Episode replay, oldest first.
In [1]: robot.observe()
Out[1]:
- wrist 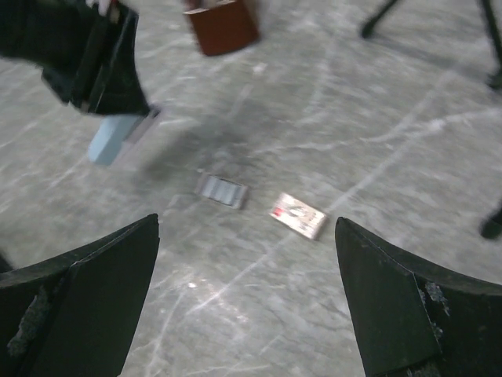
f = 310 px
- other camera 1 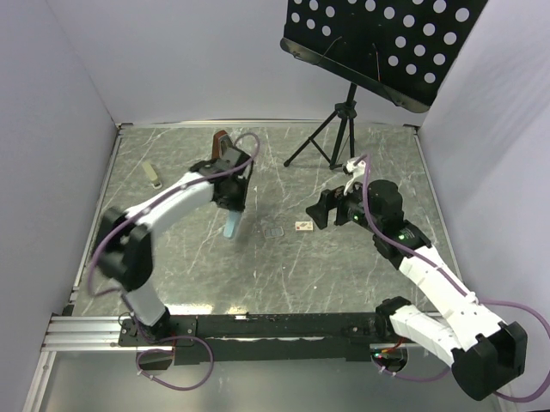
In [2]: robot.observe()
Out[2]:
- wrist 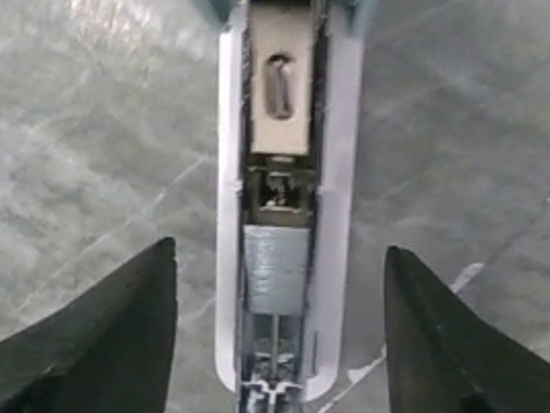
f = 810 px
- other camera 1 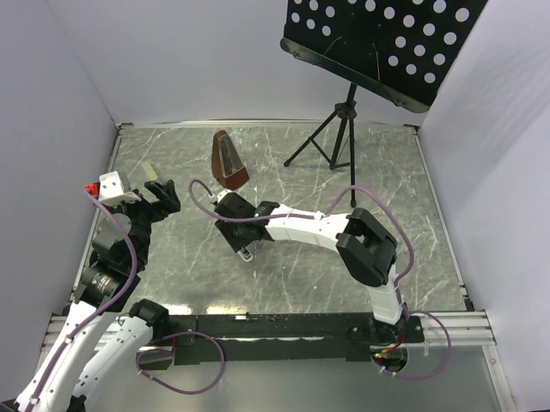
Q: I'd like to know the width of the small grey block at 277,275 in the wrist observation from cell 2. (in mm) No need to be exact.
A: Approximately 12 mm.
